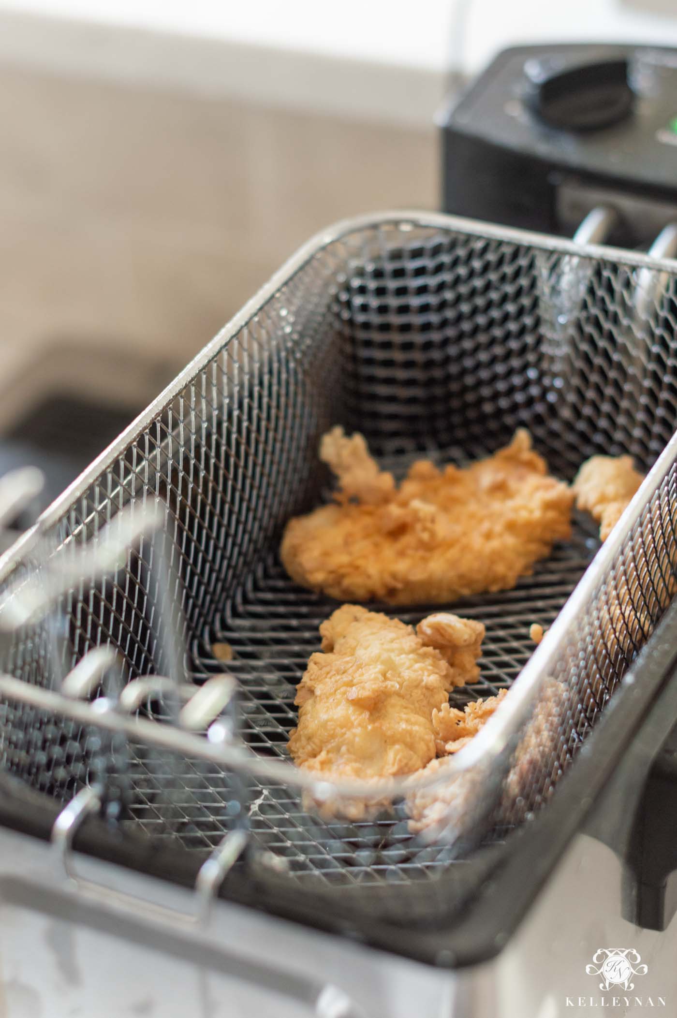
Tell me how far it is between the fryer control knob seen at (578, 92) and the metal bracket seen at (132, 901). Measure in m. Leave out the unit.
0.410
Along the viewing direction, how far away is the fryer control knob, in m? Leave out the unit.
0.735
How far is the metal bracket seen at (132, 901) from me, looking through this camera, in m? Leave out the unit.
0.479
